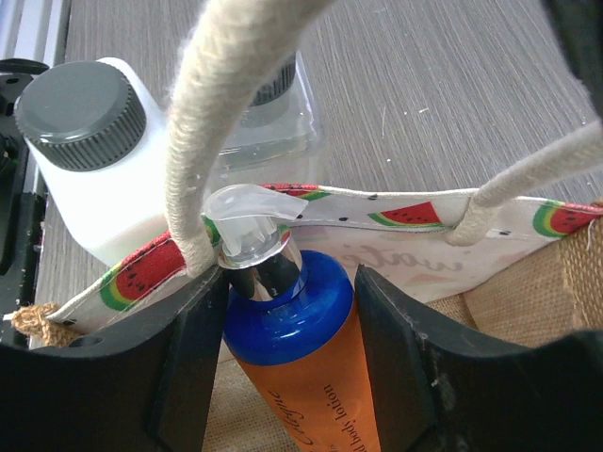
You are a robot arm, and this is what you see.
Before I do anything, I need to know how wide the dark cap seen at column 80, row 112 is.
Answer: Around 3 cm, I'd say.
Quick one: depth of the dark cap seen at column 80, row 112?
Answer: Estimated at 11 cm.
